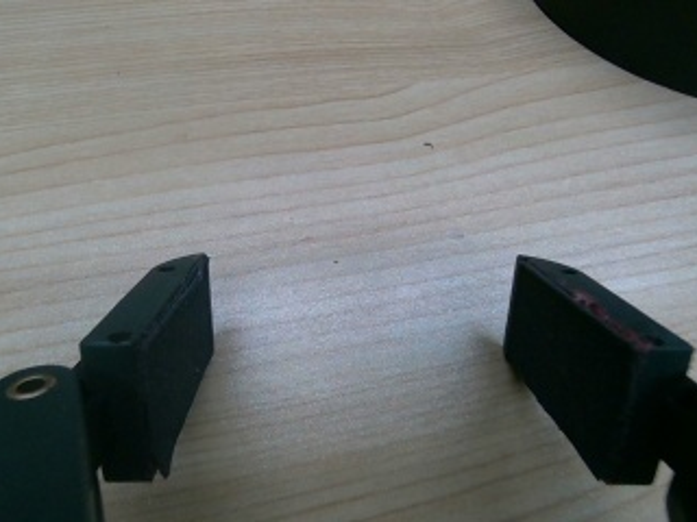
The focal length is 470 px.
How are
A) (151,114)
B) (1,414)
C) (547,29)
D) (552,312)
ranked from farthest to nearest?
(547,29), (151,114), (552,312), (1,414)

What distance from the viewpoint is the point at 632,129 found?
0.145 meters

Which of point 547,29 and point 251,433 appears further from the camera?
point 547,29

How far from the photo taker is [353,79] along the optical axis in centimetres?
14.9

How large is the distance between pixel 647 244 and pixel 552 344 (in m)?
0.063

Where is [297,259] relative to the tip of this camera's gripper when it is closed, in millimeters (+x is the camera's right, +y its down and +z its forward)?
(-15, -7, 2)

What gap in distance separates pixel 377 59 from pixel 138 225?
0.304 ft

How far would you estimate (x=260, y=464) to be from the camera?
0.301ft

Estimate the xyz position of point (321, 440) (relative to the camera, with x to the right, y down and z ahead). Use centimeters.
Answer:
(-0.6, 3.6, 9.5)

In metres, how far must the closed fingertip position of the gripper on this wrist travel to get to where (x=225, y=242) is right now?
0.035

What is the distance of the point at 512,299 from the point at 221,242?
0.068 meters

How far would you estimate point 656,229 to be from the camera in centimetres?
12.7

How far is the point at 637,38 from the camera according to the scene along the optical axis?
0.149 metres

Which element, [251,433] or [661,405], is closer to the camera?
[661,405]

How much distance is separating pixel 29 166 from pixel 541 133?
14.6 centimetres

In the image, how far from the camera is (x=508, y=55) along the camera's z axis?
0.159 meters

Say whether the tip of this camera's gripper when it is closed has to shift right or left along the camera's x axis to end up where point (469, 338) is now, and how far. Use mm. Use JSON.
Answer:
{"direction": "right", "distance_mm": 25}

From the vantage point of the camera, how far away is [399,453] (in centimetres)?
9.5

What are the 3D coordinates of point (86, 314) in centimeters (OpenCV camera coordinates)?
(-6.1, 1.2, 10.4)

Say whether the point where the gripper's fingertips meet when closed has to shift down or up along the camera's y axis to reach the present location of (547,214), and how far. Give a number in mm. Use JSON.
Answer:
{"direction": "up", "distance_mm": 19}

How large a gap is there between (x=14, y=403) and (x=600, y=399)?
79 mm

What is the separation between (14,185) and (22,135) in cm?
1.9

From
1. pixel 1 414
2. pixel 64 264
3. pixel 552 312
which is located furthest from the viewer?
pixel 64 264

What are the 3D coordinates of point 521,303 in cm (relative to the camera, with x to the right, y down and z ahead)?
(3.1, 0.8, 8.8)

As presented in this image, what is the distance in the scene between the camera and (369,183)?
0.128 m

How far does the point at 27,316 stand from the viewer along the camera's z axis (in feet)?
0.337
